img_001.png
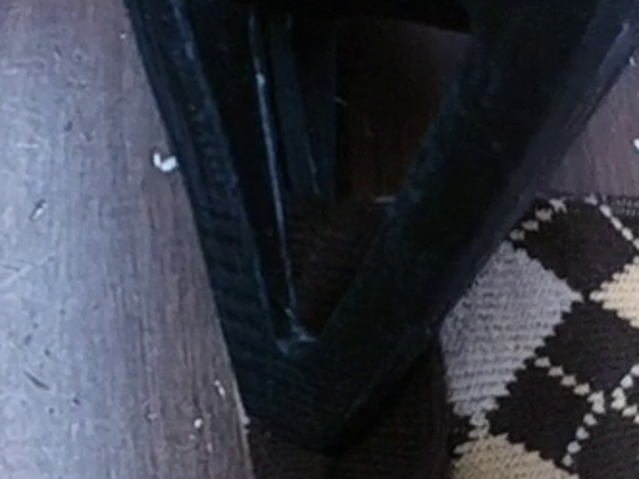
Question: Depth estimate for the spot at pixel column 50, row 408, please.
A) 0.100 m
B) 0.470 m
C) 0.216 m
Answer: A

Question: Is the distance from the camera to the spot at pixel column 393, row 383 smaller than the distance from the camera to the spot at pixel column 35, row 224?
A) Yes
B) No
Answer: A

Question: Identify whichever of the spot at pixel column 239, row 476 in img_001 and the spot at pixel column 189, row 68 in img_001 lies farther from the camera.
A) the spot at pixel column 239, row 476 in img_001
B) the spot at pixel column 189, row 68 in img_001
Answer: A

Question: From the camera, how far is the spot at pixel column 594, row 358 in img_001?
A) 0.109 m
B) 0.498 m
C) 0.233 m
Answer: A

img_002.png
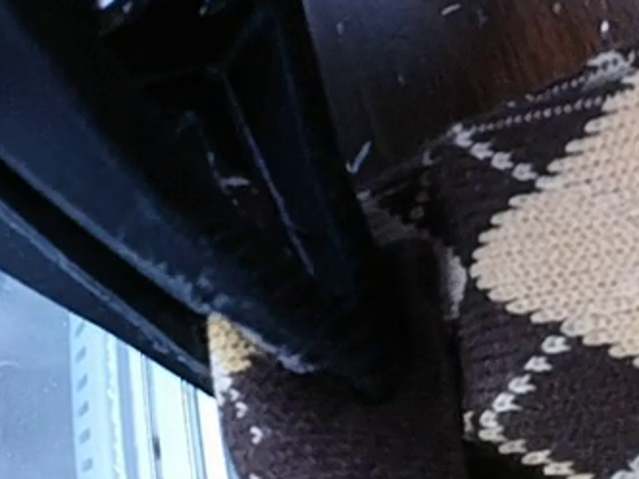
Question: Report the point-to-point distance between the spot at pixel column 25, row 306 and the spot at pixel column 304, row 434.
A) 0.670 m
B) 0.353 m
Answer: B

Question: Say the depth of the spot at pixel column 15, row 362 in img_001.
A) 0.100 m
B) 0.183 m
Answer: A

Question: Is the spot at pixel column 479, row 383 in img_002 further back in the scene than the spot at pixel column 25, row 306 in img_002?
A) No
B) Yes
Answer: A

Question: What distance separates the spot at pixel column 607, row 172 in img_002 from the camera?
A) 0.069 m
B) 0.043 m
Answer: A

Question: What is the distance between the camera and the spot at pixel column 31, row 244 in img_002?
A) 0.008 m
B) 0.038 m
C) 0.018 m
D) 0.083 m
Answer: D

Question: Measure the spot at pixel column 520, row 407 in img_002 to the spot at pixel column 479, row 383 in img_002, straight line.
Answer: 0.007 m.

